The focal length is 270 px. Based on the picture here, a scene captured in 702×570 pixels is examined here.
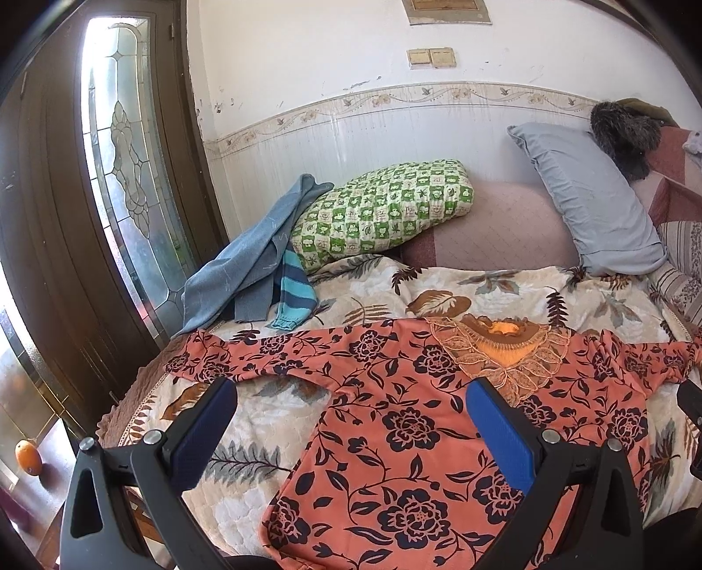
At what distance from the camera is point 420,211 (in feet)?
2.094

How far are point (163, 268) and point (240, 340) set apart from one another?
63.3 centimetres

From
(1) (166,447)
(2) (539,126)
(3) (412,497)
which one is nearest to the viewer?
(1) (166,447)

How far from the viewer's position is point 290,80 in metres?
0.816

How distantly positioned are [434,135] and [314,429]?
0.982m

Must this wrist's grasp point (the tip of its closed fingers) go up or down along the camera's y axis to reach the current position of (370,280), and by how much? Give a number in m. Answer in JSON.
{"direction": "up", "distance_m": 0.087}

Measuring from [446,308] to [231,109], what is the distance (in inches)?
49.25

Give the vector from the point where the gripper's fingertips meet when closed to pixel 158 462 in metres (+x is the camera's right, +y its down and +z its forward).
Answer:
(-0.053, 0.010, -0.080)

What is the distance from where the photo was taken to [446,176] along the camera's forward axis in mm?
632

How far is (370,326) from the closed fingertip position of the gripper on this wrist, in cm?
37.9

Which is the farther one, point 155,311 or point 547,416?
point 155,311

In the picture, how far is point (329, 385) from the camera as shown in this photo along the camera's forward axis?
1.266 feet

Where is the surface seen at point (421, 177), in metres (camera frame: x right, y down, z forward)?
(0.194, -0.336, 0.657)

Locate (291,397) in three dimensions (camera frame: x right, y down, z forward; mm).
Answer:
(-89, 147, 387)

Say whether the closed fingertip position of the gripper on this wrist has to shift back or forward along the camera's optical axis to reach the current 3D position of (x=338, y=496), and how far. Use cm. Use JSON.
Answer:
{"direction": "forward", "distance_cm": 11.2}

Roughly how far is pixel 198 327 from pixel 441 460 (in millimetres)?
615

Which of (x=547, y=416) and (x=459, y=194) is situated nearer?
(x=547, y=416)

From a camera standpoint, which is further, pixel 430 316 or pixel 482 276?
pixel 482 276

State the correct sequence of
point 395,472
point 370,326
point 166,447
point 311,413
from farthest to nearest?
point 370,326
point 311,413
point 395,472
point 166,447

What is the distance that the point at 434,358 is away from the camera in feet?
1.352

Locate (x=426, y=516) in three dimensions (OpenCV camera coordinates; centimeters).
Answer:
(8.0, 22.5, 20.7)

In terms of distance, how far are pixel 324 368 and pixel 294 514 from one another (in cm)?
22.4

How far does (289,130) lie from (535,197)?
960 mm

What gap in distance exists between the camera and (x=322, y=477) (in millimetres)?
262

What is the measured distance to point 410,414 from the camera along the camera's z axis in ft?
1.113

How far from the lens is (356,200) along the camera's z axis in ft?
2.291

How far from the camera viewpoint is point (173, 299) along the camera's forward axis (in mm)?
937
